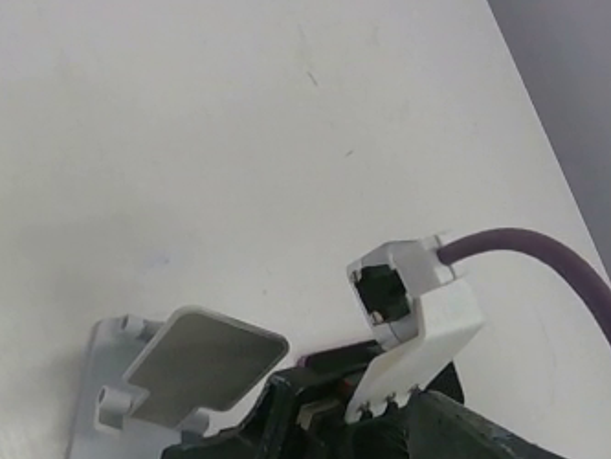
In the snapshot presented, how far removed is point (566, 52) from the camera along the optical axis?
81.7 centimetres

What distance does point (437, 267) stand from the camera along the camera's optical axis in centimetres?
30.0

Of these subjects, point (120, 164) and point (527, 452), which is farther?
point (120, 164)

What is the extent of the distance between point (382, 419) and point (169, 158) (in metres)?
0.269

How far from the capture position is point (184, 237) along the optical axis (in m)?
0.484

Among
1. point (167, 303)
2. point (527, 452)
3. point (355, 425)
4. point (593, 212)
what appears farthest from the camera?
point (593, 212)

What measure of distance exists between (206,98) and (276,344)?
0.251m

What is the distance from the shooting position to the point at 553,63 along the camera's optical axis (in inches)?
32.56

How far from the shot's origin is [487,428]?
0.118m

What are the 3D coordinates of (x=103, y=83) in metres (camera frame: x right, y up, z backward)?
(-0.137, 0.099, -0.489)

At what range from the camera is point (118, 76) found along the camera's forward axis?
498mm

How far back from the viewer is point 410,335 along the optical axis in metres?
0.285

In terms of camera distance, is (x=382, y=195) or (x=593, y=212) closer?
(x=382, y=195)

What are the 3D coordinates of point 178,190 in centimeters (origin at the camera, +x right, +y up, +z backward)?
(-8.7, 2.7, -49.5)

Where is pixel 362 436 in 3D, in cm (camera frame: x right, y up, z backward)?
(2.3, -8.3, -28.9)

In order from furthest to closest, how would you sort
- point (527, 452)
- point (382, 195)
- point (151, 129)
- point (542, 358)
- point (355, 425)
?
point (542, 358) > point (382, 195) > point (151, 129) > point (355, 425) > point (527, 452)

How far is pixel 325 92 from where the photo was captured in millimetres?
618

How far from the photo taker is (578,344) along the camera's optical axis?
70.9 centimetres

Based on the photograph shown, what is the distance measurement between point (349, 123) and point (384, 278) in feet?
1.139

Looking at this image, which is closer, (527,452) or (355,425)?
(527,452)

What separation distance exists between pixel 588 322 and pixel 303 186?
13.38 inches

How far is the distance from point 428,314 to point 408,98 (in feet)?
1.404

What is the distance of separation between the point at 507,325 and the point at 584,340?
10.7 centimetres
